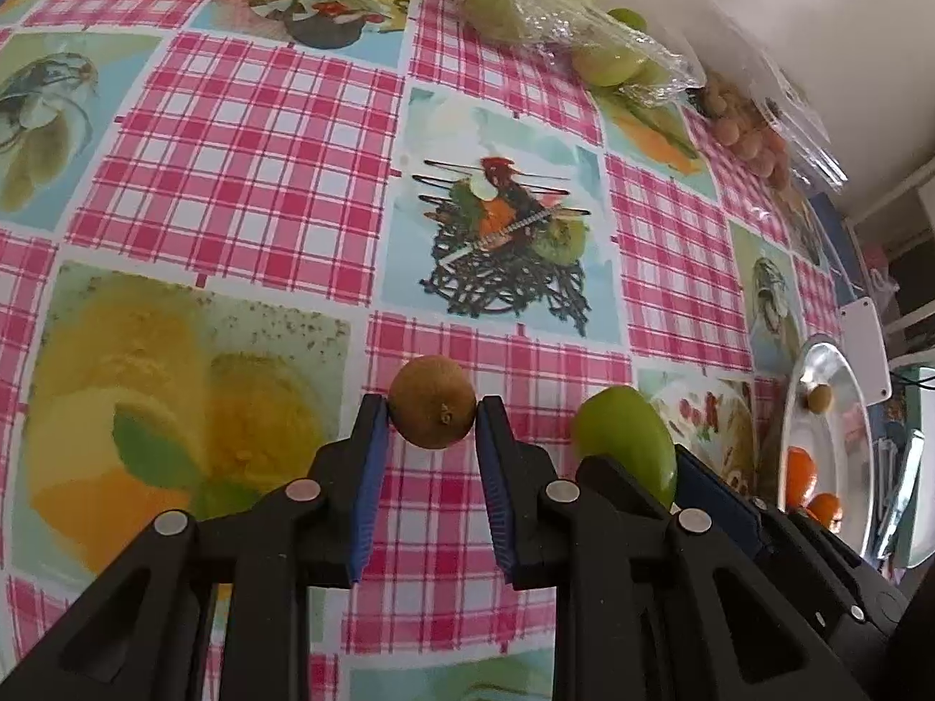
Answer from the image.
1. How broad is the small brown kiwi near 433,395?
2 centimetres.
